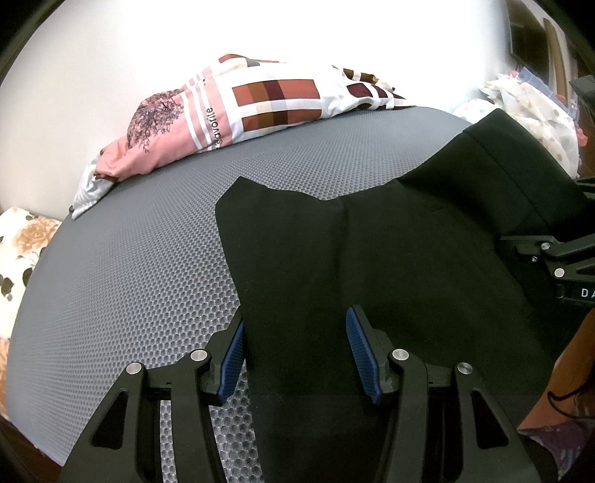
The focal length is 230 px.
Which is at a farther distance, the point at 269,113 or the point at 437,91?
the point at 437,91

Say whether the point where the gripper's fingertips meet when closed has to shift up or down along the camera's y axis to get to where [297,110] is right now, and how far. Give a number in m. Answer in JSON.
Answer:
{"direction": "up", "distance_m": 0.326}

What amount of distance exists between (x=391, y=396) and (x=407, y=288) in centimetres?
10.3

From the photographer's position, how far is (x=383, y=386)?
0.067 metres

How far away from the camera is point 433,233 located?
0.187m

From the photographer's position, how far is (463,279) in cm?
15.7

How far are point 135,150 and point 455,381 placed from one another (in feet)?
1.908

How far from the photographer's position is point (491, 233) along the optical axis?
0.179 metres

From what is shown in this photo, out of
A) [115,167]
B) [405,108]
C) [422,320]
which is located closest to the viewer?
[422,320]

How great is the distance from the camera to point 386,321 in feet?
0.448

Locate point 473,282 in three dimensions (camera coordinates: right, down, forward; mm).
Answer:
(147, 27, 155)

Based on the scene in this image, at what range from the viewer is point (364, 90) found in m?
0.476

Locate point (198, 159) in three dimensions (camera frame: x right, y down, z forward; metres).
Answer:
(-0.198, -0.176, 0.391)

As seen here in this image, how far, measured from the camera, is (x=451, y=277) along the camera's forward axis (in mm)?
159

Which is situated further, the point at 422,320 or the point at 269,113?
the point at 269,113

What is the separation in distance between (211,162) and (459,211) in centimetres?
38.7

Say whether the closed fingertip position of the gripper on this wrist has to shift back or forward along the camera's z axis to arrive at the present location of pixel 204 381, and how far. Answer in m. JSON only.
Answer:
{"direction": "back", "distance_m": 0.061}

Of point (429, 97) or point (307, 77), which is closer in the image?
point (307, 77)

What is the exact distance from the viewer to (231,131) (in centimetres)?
40.3

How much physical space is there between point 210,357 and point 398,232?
173 mm

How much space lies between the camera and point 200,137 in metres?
0.388

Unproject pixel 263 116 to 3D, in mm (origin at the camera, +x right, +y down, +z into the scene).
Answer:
(-73, -267, 401)

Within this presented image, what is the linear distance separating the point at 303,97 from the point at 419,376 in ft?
1.644

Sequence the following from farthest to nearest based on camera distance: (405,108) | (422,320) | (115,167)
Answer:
(405,108)
(115,167)
(422,320)

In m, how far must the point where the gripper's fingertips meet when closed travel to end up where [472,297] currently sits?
0.141

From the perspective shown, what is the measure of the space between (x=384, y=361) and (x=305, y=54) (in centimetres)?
73.7

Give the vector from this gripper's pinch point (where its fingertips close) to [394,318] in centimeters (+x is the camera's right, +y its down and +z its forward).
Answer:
(6.2, 1.0, 0.7)
